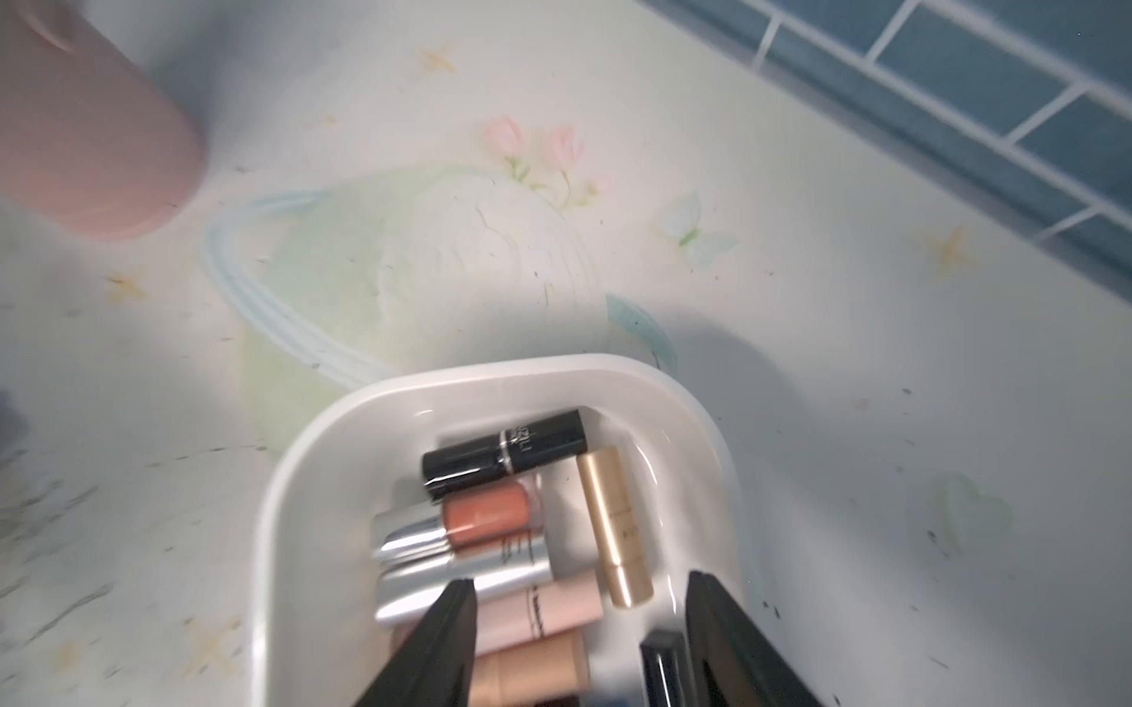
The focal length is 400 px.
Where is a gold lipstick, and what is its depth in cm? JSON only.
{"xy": [615, 527], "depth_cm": 18.5}
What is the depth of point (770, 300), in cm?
23.3
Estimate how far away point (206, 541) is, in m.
0.200
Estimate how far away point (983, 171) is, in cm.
24.5
